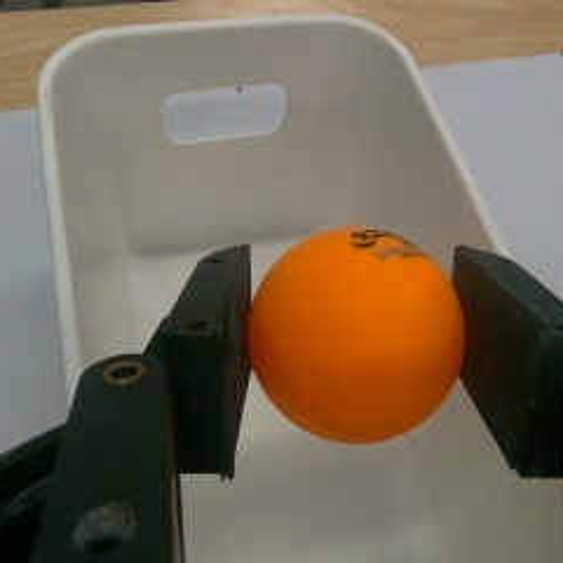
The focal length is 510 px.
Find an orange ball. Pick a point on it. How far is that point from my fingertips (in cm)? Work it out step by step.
Where the fingertips would meet: at (346, 310), depth ~ 11.2 cm
Orange ball: at (355, 336), depth ~ 8.4 cm
Forward = object depth - fingertip depth = 8.4 - 11.2 = -2.8 cm
Right of the fingertips ~ -0.1 cm
Down from the fingertips ~ 0.3 cm
Total distance = sqrt(forward**2 + right**2 + down**2) = sqrt((-2.8)**2 + (-0.1)**2 + 0.3**2) = 2.8 cm
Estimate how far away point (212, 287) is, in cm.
8.8
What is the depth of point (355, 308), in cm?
8.5
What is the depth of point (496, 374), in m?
0.084
